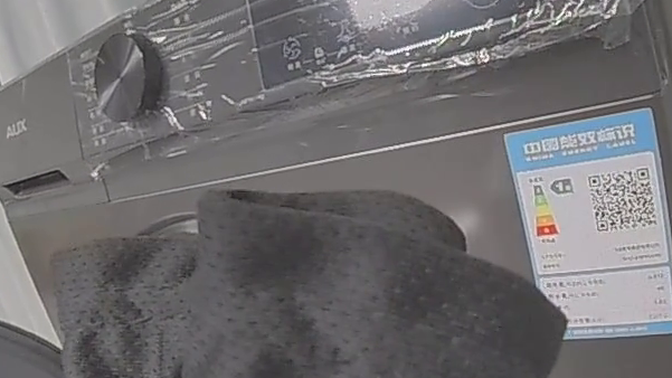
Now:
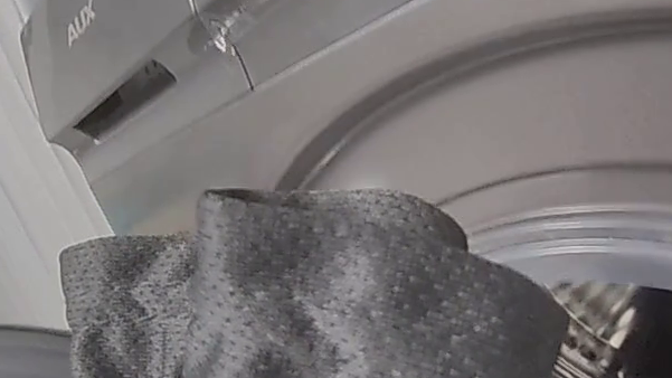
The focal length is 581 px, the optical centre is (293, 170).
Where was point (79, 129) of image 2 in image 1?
[7, 187]
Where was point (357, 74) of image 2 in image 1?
[158, 210]
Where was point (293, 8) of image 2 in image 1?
[131, 171]
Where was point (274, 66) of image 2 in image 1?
[120, 194]
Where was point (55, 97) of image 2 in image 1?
out of view
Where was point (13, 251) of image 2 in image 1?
out of view
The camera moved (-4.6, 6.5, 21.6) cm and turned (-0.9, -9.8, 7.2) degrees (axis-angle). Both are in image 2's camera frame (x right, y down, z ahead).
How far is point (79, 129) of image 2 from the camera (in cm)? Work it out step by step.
Match in image 1: (7, 187)
Lens distortion: too large to triangulate
Depth ≈ 36.3 cm
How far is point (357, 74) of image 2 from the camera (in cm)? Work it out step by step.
Match in image 1: (158, 210)
Lens distortion: small
Without the rotation = (158, 210) rotated by (0.9, 9.8, -7.2) degrees = (265, 210)
Shift in y = 210 - 74 = 136 px
Pixels from centre = 210 - 170 = 40 px
Depth = (focal length · move down - pixels from centre · move ahead) / shift = (581 · 6.5 - 40 · 21.6) / 136 = (3776.5 - 864) / 136 = 2912.5 / 136 = 21.4 cm
